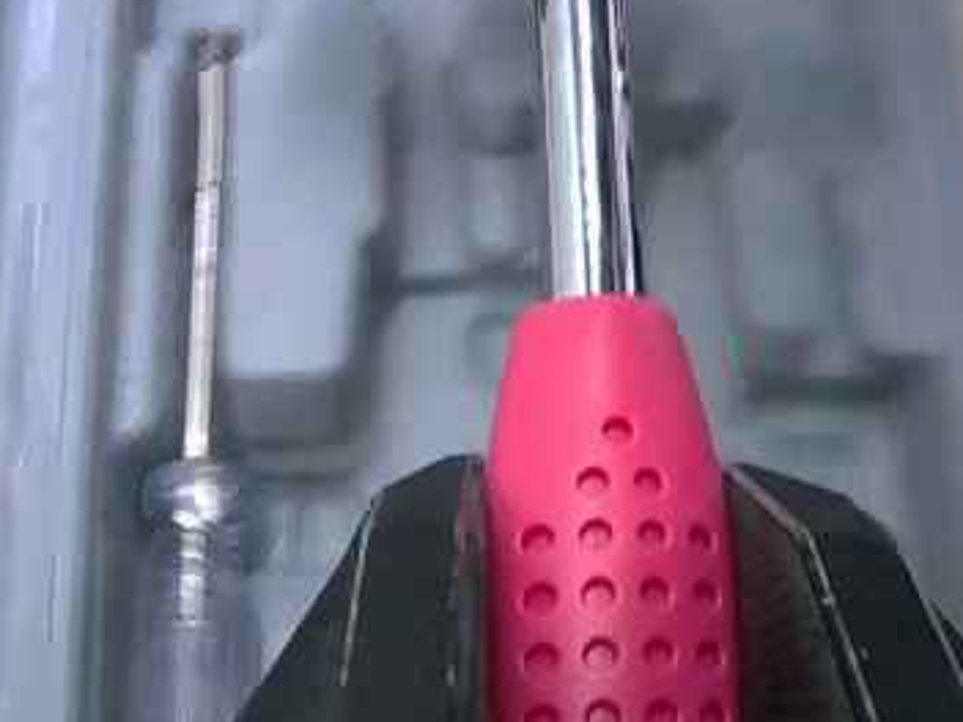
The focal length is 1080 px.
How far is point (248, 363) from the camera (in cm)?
13.0
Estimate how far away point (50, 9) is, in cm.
13.4
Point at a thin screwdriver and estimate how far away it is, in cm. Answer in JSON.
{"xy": [196, 660], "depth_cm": 13.0}
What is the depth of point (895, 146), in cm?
15.1
